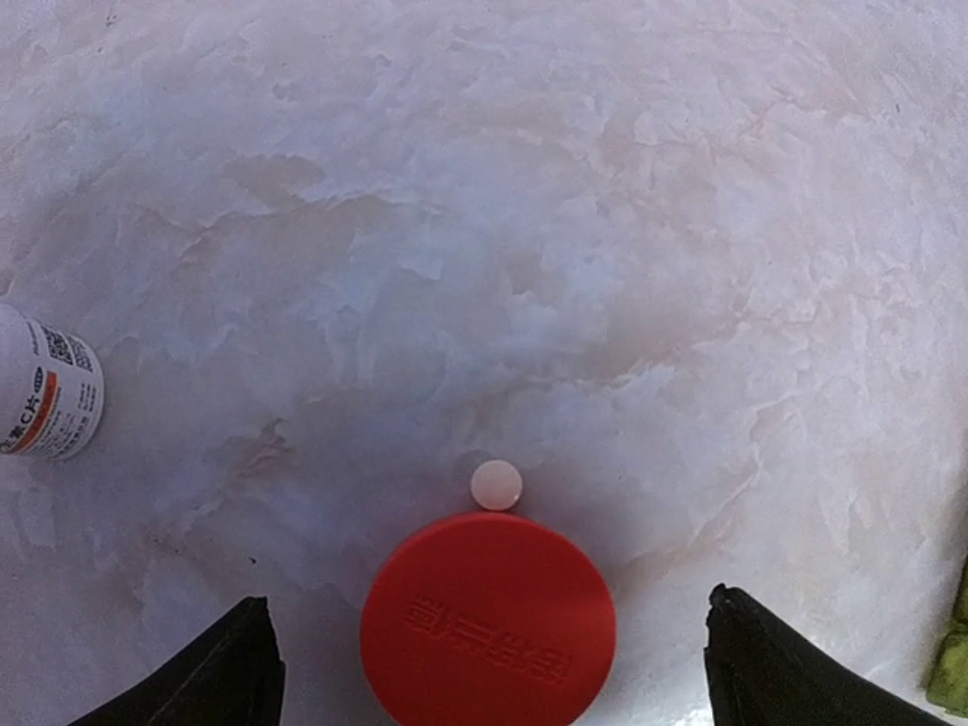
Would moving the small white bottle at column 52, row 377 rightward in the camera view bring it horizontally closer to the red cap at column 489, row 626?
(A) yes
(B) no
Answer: A
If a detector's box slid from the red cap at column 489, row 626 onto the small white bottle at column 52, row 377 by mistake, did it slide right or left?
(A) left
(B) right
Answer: A
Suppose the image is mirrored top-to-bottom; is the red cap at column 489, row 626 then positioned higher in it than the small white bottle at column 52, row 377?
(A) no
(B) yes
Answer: B
